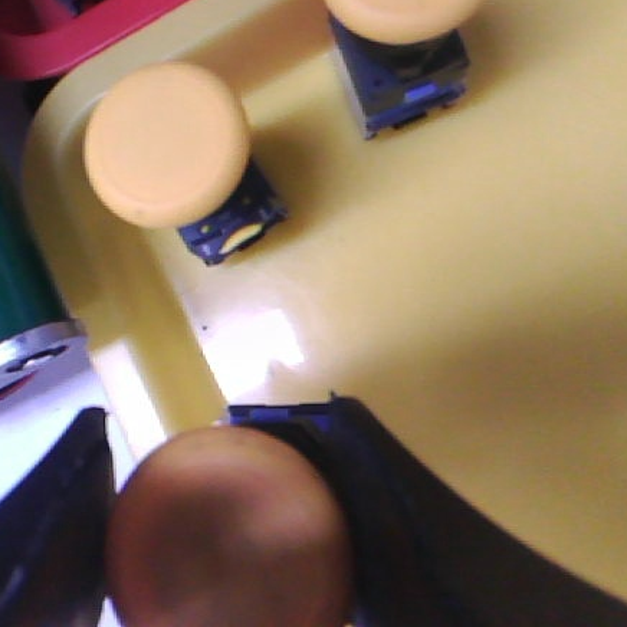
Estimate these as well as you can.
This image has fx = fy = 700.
the yellow button at [168, 134] physical width: 3.7 centimetres
est. distance the yellow button at [168, 134] to the yellow tray at [469, 273]: 10.7 centimetres
the yellow tray at [469, 273] distance from viewpoint: 21.3 centimetres
